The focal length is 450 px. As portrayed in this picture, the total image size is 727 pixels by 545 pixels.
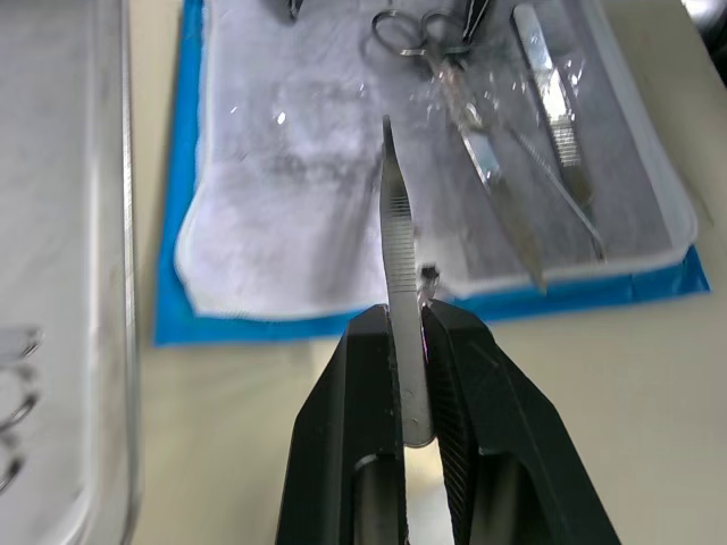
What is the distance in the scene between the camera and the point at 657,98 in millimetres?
180

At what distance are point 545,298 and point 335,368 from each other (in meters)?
0.097

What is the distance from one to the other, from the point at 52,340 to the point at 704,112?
0.263m

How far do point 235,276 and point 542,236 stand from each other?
103 millimetres

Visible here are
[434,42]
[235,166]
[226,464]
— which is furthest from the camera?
[434,42]

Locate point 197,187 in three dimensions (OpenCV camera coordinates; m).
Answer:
(-0.059, -0.030, 0.157)

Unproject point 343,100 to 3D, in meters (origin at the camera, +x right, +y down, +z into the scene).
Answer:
(-0.008, -0.065, 0.170)

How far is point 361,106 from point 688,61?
0.141 metres

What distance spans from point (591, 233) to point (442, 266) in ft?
0.175

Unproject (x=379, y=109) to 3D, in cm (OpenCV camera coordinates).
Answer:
(0.6, -6.2, 17.0)

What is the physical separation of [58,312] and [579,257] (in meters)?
0.185

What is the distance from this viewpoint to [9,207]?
0.580 feet

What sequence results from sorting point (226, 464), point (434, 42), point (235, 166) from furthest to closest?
point (434, 42) → point (235, 166) → point (226, 464)

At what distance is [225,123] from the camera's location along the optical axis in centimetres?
16.7

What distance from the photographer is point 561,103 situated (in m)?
0.172

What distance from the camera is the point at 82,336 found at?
6.12 inches

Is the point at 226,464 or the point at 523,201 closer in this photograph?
the point at 226,464

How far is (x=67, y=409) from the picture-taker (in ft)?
0.485

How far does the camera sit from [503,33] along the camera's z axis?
0.185 metres

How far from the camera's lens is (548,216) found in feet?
0.513

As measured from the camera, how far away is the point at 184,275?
0.457 ft

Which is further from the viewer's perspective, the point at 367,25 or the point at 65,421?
the point at 367,25

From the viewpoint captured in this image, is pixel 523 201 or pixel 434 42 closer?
pixel 523 201
